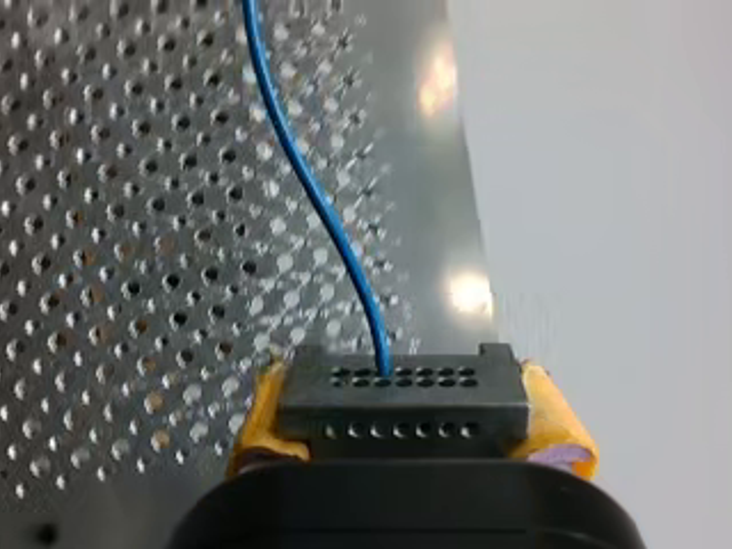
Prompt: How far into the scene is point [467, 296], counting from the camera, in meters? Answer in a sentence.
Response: Looking through the camera, point [467, 296] is about 0.389 m away.

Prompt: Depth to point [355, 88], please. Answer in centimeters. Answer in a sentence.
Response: The range from the camera to point [355, 88] is 38.0 cm.

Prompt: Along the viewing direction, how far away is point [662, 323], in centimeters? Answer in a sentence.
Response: In this image, the depth of point [662, 323] is roughly 41.7 cm.

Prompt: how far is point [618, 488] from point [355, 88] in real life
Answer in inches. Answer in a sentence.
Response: The distance separating point [355, 88] and point [618, 488] is roughly 11.3 in.

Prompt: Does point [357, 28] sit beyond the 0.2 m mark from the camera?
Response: Yes

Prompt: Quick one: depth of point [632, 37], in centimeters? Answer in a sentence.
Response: The depth of point [632, 37] is 40.5 cm.

